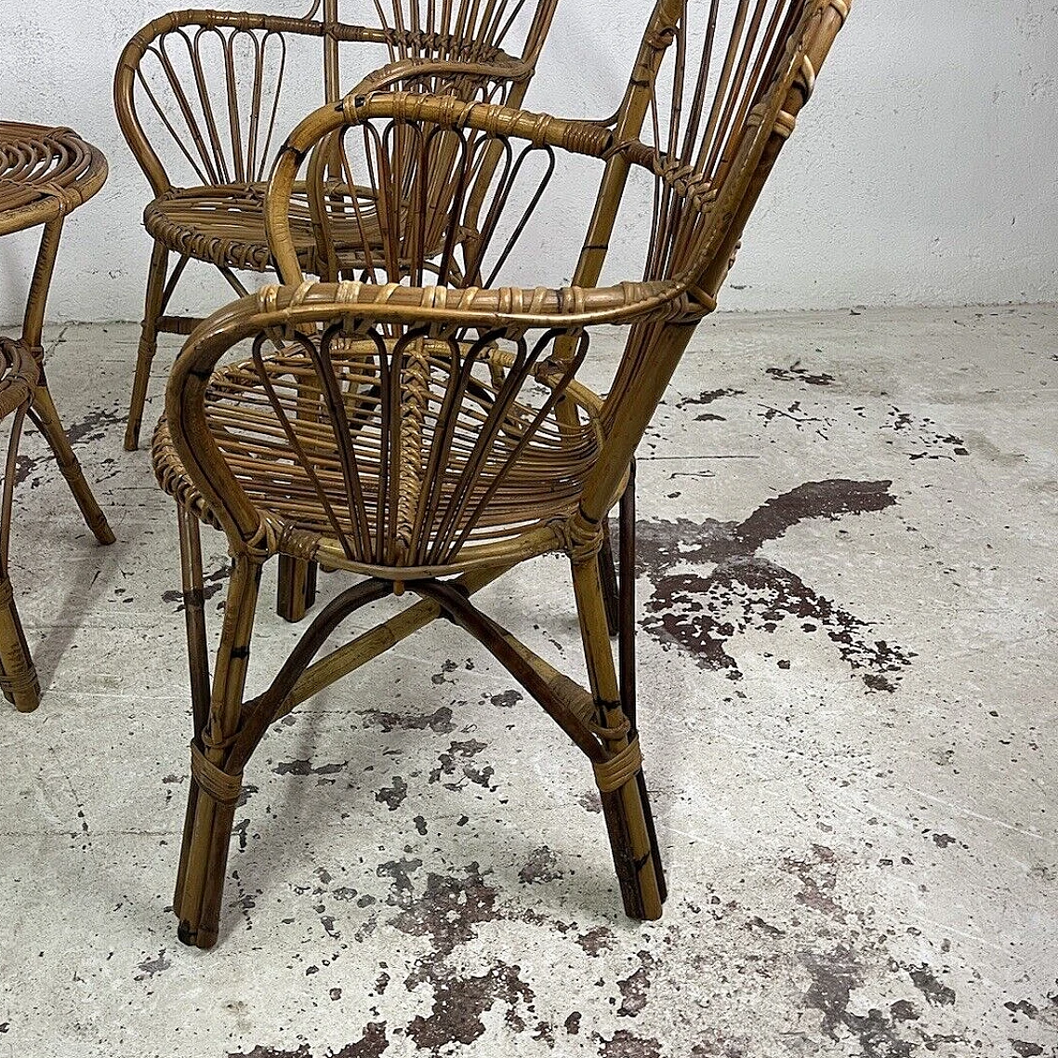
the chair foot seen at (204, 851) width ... 0.04m
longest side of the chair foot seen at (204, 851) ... 0.19m
